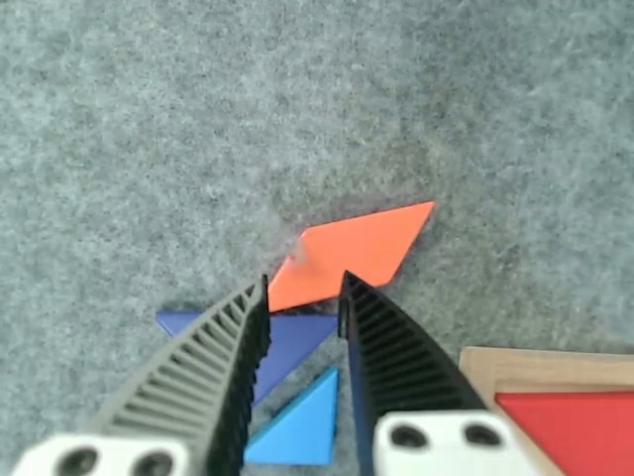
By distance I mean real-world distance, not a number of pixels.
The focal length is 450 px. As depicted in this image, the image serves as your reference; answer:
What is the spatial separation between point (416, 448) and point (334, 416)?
92 millimetres

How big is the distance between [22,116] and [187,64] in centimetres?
5.9

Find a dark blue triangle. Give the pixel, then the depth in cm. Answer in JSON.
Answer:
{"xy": [287, 343], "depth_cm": 15.6}

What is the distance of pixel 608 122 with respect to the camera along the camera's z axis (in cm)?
17.6

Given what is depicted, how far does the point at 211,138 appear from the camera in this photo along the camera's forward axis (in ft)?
0.528

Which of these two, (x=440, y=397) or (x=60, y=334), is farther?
(x=60, y=334)

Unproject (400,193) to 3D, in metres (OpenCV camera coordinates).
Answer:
(0.032, -0.017, 0.168)

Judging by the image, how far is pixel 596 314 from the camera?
6.96 inches

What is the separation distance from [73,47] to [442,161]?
13.8 cm

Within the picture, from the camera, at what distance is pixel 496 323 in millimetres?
173

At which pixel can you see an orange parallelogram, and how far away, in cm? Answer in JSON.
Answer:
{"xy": [351, 254], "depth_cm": 15.7}

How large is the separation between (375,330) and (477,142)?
0.100 meters

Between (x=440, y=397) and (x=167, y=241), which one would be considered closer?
(x=440, y=397)

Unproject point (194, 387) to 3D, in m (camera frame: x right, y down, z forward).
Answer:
(-0.023, 0.029, 0.087)

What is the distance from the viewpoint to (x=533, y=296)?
0.174 m

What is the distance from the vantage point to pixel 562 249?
0.175 m

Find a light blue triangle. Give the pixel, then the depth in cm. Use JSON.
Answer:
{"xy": [302, 425], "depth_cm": 15.6}

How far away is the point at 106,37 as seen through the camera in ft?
0.517

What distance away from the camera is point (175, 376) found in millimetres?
91
